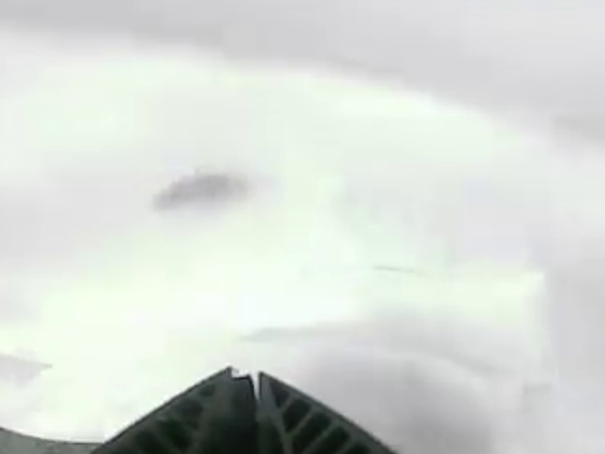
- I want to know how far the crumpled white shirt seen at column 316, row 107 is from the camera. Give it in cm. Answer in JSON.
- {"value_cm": 16}
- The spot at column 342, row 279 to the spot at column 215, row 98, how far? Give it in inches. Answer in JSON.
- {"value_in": 2}
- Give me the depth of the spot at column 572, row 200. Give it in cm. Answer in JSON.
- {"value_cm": 17}
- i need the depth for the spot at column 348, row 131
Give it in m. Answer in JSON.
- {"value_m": 0.16}
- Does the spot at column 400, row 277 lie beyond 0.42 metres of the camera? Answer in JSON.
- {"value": false}
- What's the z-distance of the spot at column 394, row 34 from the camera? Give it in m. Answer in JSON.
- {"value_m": 0.16}
